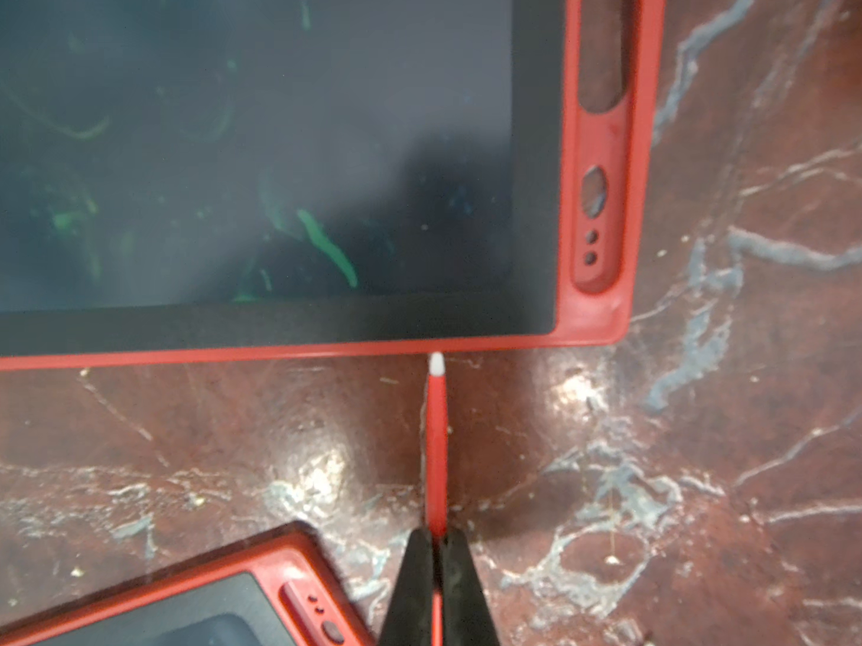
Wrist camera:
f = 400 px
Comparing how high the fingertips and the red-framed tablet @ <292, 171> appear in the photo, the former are lower.
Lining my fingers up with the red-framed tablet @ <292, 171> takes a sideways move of 0.028 m left.
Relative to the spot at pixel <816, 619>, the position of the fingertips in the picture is higher.
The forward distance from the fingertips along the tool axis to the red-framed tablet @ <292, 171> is 0.017 m.
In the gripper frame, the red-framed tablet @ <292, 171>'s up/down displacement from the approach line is 0.078 m up.
